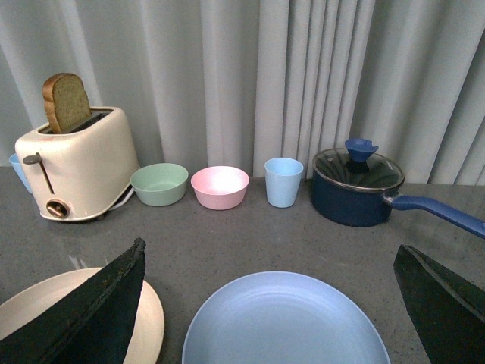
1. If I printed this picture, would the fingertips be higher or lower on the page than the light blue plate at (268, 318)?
The fingertips are higher in the picture.
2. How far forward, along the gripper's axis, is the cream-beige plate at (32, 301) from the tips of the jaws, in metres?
Looks like 0.18 m.
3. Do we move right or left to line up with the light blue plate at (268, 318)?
right
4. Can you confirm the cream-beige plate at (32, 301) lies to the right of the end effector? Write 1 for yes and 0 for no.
0
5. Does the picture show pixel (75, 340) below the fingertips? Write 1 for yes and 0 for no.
1.
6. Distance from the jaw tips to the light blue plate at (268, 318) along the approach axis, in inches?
Approximately 7 in.
